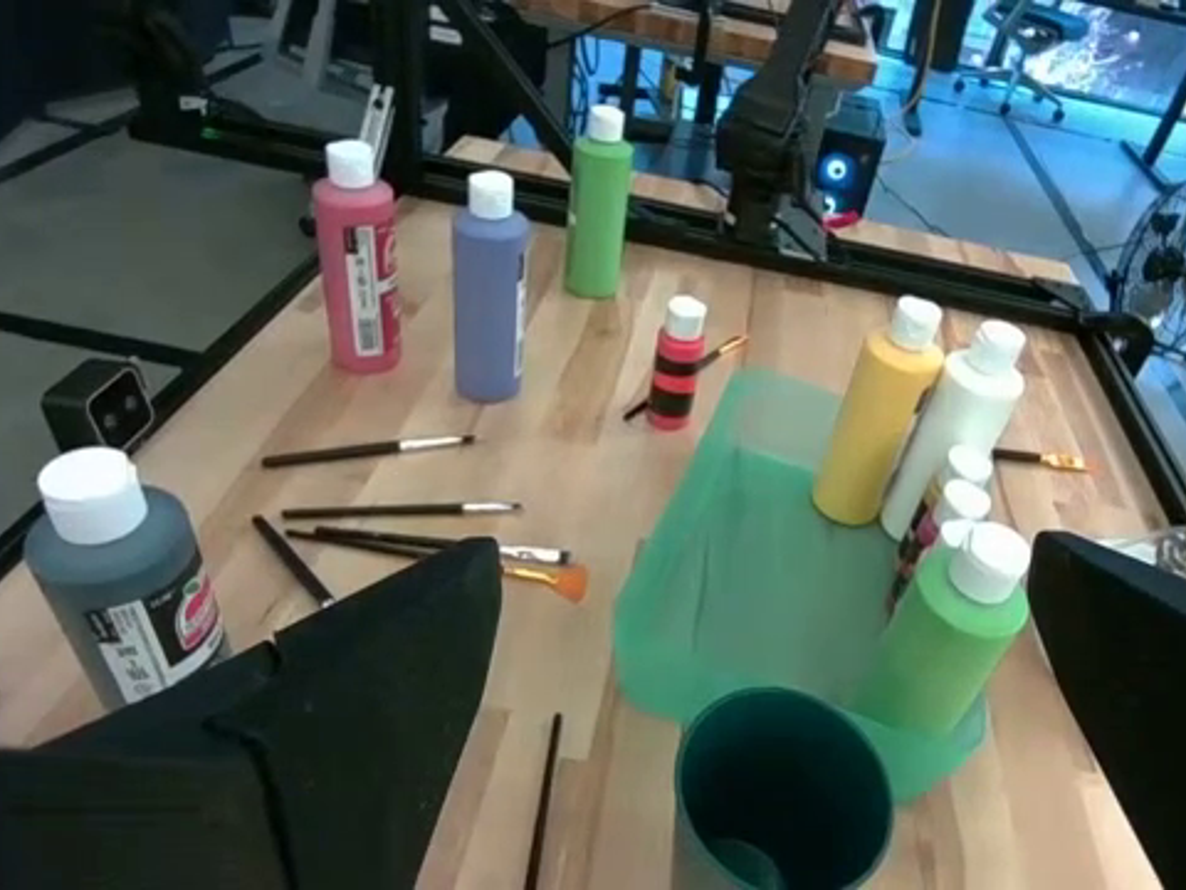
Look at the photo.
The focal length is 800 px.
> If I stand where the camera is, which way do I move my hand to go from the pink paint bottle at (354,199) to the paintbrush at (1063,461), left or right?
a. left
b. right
b
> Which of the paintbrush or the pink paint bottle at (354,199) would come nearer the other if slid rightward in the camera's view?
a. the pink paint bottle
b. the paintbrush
a
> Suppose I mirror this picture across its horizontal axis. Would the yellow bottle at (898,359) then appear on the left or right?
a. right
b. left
a
